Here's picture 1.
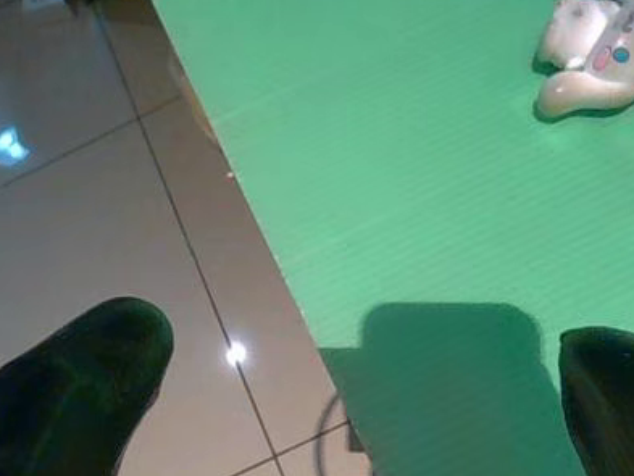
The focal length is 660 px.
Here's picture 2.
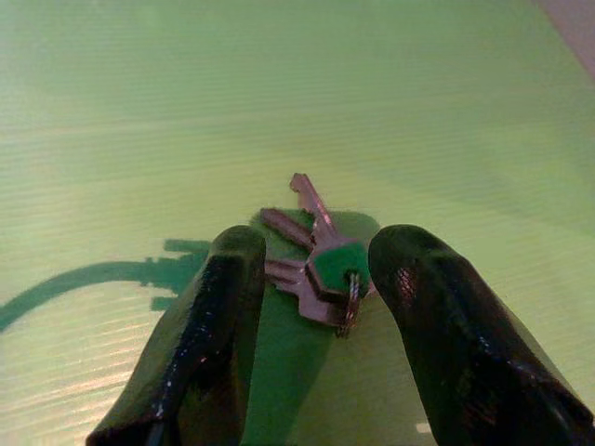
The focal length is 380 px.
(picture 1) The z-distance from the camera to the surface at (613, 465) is 8.3 cm.
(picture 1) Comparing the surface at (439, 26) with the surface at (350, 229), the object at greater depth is the surface at (439, 26).
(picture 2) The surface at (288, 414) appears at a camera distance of 10.0 cm.
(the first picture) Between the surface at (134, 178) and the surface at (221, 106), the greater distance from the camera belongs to the surface at (134, 178).
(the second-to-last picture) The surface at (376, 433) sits 15.9 cm from the camera.
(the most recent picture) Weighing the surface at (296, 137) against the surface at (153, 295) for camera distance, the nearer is the surface at (153, 295).
